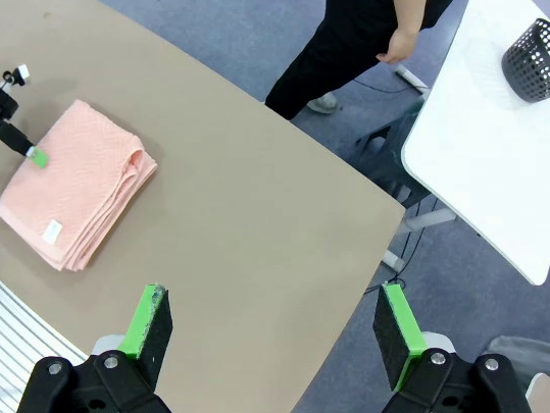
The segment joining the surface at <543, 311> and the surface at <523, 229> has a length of 161 centimeters.
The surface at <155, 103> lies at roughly 69 centimeters from the camera.
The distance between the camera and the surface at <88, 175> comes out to 58 centimeters.
